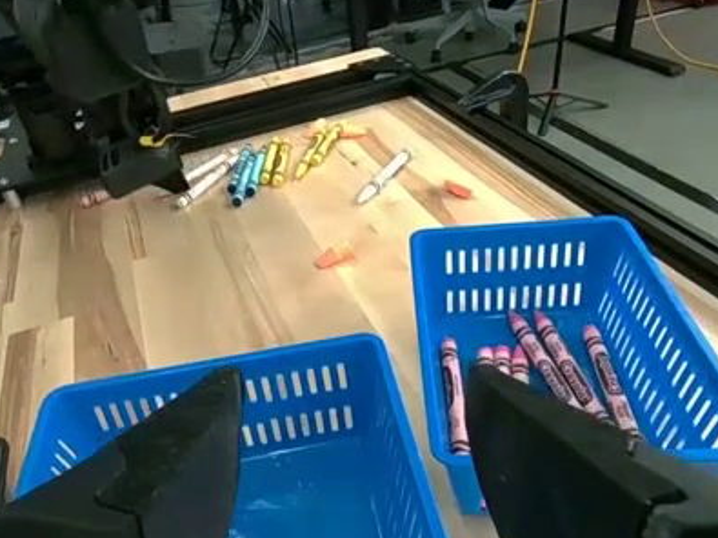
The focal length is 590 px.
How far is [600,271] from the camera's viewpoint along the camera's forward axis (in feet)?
1.080

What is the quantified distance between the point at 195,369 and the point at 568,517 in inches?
8.17

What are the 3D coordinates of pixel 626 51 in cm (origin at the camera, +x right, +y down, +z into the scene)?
(127.4, -104.2, 296.8)

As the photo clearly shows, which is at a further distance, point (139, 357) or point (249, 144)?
point (249, 144)

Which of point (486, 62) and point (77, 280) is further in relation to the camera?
point (486, 62)

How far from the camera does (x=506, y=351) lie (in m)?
0.322

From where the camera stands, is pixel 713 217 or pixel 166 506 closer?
pixel 166 506

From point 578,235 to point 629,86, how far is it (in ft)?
8.890

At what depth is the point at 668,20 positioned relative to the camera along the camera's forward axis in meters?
3.311

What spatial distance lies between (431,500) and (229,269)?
0.258 metres

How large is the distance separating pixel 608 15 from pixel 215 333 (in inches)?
143.96

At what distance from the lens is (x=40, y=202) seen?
0.523 metres

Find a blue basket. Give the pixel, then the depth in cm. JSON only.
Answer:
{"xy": [324, 489], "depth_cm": 26.5}

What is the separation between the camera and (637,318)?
297 mm

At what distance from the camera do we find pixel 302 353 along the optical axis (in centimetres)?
26.1

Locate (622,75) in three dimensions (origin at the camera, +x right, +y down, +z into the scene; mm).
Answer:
(1192, -880, 2812)

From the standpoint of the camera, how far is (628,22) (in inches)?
115.79

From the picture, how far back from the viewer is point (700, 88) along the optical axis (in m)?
2.617
